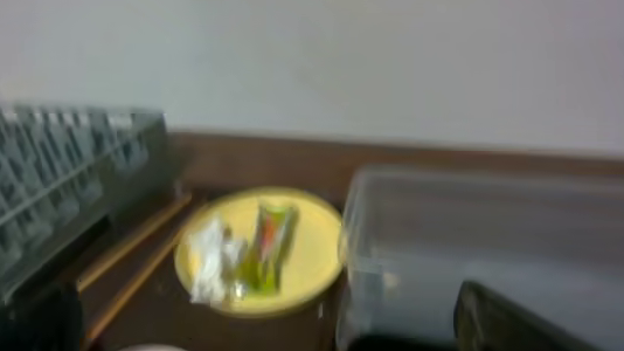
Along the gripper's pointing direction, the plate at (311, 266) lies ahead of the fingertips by 0.240 meters.
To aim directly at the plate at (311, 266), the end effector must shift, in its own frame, down.
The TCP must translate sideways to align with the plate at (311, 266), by 0.048 meters to the right.
